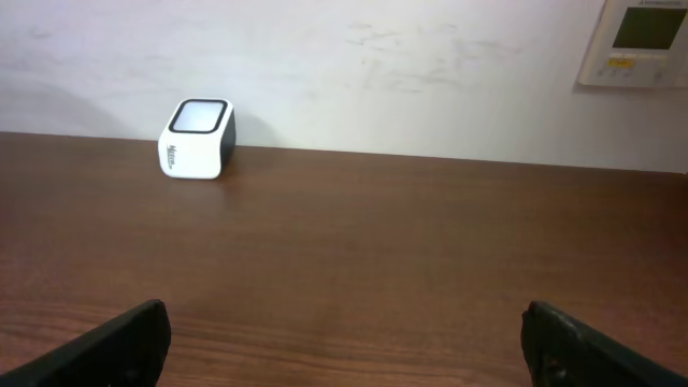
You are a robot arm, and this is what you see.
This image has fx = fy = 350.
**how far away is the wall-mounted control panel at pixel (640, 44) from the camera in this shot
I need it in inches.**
19.4 inches

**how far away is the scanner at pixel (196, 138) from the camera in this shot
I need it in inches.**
19.6 inches

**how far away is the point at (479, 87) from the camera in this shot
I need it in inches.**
21.8 inches

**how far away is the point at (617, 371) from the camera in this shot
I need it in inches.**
2.5 inches

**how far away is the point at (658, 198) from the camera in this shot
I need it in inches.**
20.6 inches

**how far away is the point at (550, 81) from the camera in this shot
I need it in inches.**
21.3 inches

